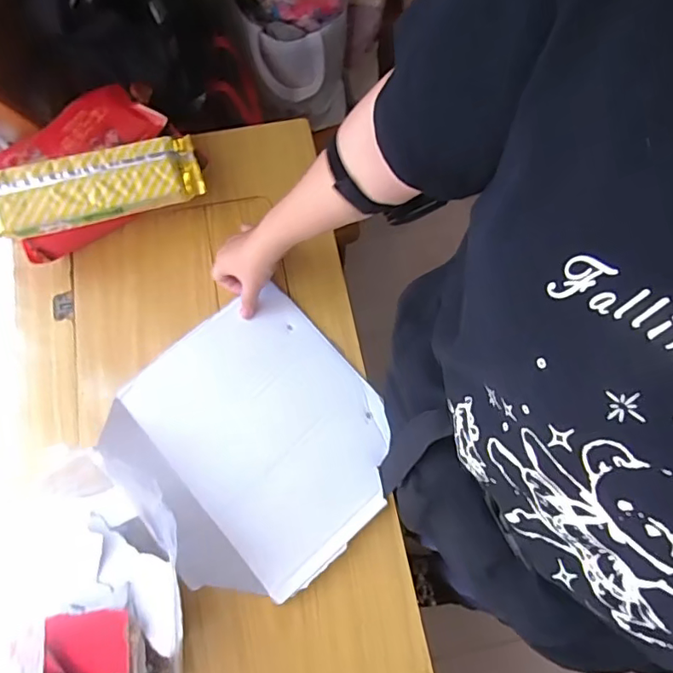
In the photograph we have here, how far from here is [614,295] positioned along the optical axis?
0.194 meters

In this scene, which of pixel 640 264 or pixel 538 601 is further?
pixel 538 601

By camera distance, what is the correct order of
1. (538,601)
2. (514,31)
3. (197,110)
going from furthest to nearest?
(197,110)
(538,601)
(514,31)

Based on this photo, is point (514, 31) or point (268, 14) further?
point (268, 14)

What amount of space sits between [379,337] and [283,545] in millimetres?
308

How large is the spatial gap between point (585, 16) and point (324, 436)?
1.723 ft

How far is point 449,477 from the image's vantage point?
1.271ft

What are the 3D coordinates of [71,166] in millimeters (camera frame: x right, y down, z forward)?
(-328, -210, 654)

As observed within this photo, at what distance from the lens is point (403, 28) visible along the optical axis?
0.985 ft

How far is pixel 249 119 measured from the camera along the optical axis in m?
0.987

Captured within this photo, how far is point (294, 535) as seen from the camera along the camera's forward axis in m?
0.590

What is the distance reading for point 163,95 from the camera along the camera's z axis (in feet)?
2.570

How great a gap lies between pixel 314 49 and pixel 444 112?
0.804 m

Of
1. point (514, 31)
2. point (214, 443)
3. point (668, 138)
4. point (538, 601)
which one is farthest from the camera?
point (214, 443)

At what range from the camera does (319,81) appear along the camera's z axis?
1.020m

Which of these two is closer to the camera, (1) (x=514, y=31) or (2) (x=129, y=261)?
(1) (x=514, y=31)

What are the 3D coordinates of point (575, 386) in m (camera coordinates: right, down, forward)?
(0.097, 0.020, 0.212)

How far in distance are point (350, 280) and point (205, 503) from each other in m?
0.344

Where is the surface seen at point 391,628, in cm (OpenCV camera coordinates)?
(6.2, 33.0, 59.7)

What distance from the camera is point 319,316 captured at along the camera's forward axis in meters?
0.721

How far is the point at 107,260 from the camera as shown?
2.344 ft

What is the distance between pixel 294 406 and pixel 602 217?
499mm

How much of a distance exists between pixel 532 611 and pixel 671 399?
26.1 centimetres
